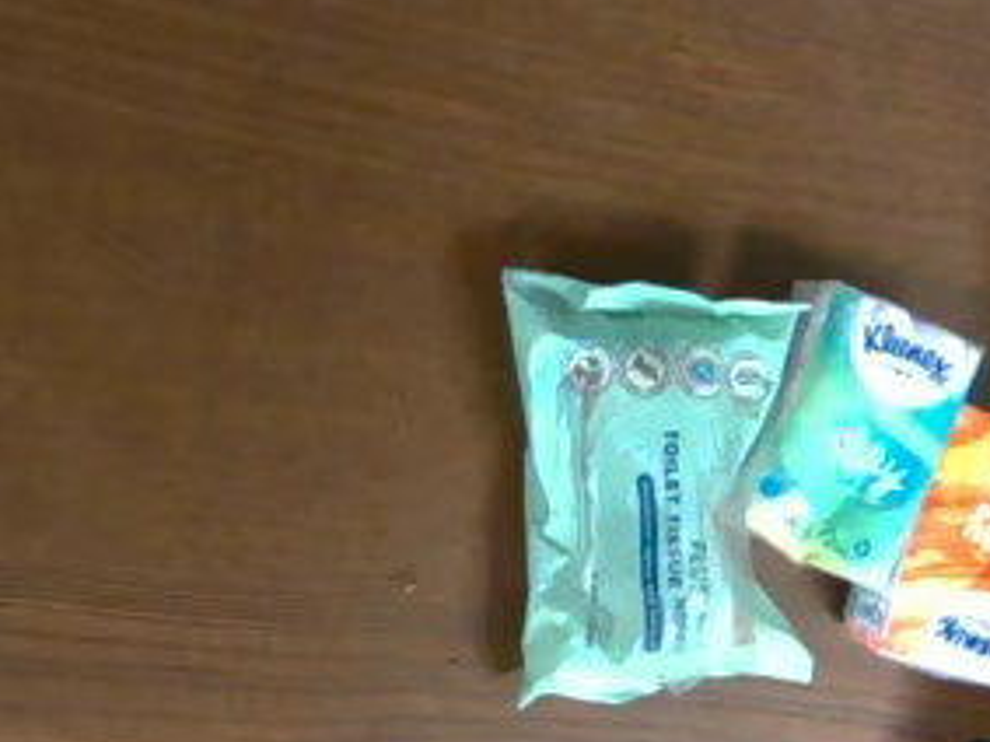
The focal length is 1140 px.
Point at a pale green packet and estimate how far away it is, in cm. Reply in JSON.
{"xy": [648, 358], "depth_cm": 30.6}
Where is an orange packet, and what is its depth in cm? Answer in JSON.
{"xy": [967, 621], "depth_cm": 32.5}
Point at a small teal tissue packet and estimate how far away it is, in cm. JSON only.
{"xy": [858, 428], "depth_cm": 31.3}
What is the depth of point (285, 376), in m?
0.327
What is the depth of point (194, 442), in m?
0.324
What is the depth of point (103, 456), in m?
0.322
